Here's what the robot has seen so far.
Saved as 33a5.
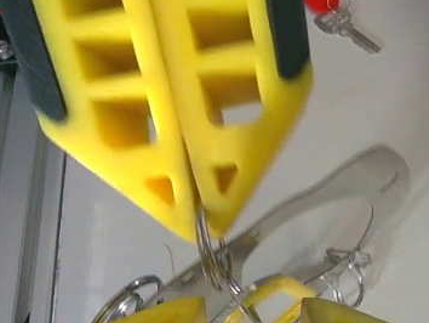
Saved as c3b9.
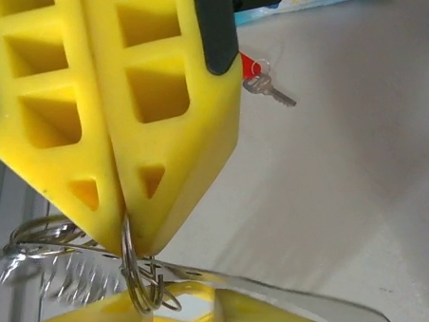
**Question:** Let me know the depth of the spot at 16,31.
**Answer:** Approximately 6.4cm

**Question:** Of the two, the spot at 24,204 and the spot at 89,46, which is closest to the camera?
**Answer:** The spot at 89,46

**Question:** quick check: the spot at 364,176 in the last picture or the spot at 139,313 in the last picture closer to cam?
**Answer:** The spot at 139,313 in the last picture

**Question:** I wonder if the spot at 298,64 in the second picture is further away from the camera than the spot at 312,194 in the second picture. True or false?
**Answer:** True

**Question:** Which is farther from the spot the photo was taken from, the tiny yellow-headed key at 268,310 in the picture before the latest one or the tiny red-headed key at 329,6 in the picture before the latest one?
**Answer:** The tiny red-headed key

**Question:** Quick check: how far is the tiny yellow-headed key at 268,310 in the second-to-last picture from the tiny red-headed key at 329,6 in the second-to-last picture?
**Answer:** Approximately 22.1cm

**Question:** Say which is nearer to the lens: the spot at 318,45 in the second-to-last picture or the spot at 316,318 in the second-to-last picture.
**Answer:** The spot at 316,318 in the second-to-last picture

